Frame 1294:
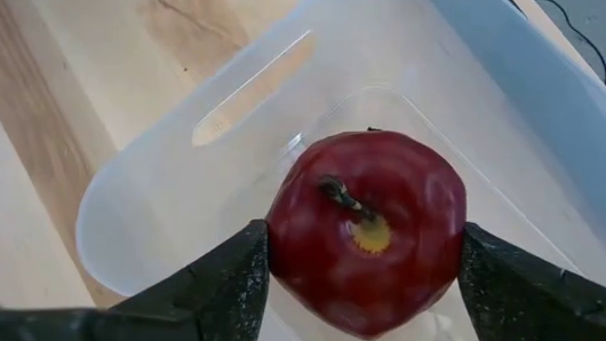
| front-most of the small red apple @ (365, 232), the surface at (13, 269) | small red apple @ (365, 232) |
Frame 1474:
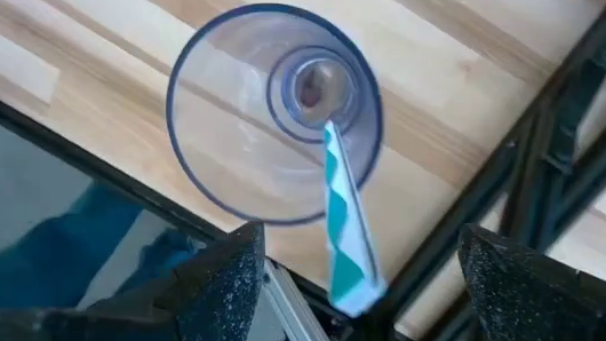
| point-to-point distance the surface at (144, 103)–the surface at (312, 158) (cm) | 15.4 |
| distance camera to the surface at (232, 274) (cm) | 8.7 |
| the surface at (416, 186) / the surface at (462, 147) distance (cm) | 4.9 |
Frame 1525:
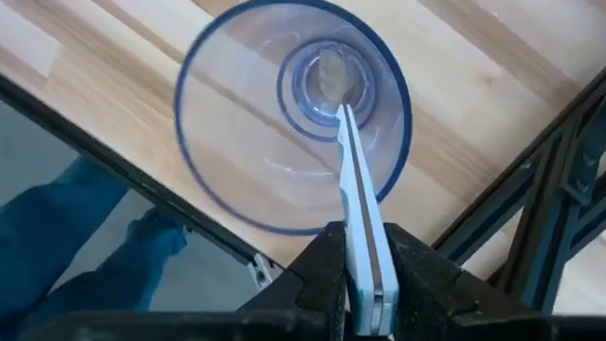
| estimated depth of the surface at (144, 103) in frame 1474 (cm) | 33.2 |
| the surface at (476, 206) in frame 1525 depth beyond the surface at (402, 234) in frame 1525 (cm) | 20.6 |
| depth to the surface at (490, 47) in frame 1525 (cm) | 25.8 |
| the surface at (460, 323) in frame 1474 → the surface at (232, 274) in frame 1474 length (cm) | 30.2 |
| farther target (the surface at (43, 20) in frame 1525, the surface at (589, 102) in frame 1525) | surface at (43, 20) in frame 1525 |
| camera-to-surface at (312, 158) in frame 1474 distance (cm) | 32.4 |
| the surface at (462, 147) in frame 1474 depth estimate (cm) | 29.8 |
